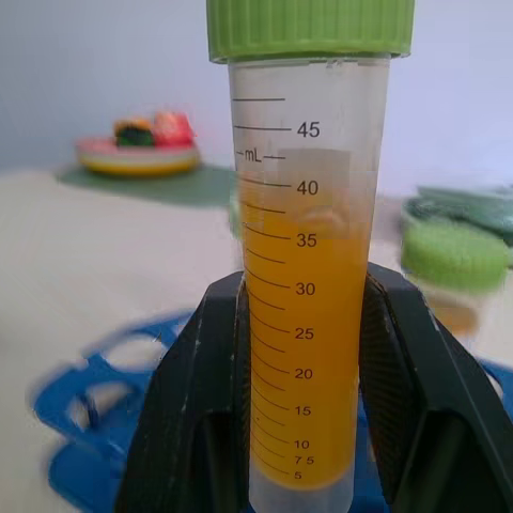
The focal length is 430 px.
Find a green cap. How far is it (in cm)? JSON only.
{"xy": [248, 29], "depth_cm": 6.3}
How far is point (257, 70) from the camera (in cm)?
6.7
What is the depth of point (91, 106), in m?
0.841
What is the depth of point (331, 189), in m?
0.072
